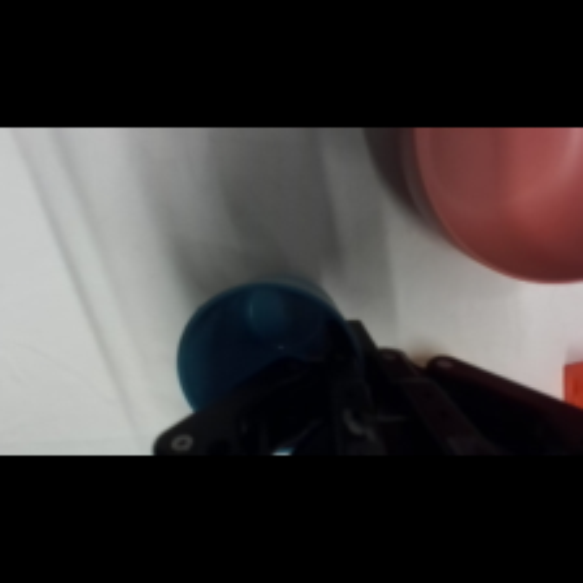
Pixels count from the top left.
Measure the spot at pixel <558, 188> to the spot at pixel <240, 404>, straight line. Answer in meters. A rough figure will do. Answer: 0.25
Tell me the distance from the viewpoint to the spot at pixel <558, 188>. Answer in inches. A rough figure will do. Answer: 8
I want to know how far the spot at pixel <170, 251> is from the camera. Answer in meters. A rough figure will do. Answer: 0.21
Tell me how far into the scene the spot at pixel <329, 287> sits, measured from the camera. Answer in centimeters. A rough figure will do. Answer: 22
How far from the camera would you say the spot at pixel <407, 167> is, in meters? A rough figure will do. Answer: 0.16
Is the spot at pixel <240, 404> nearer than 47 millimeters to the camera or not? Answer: No.
